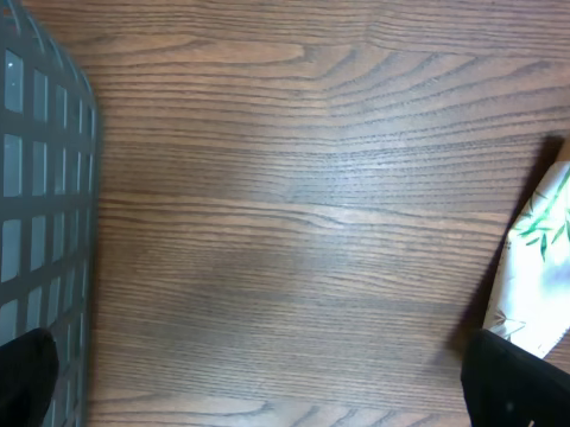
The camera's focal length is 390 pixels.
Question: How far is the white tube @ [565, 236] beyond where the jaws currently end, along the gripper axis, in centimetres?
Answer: 16 centimetres

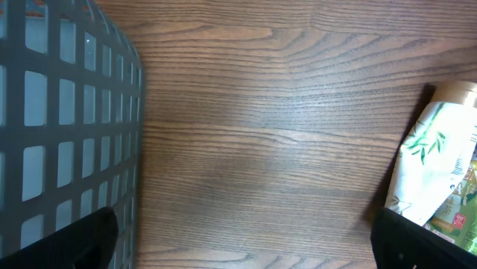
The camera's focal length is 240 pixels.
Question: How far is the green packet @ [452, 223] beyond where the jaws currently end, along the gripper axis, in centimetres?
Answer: 13 centimetres

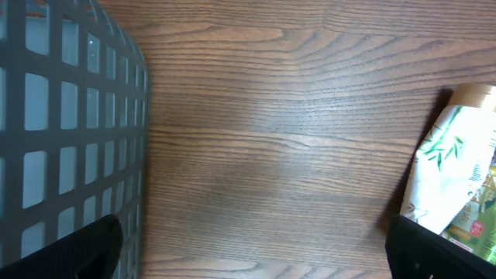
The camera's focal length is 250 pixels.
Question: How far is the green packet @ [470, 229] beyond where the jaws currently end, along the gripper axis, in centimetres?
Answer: 13 centimetres

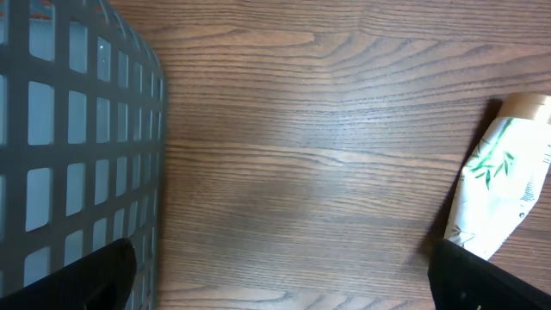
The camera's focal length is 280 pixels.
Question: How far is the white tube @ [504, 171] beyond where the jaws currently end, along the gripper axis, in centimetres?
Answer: 16 centimetres

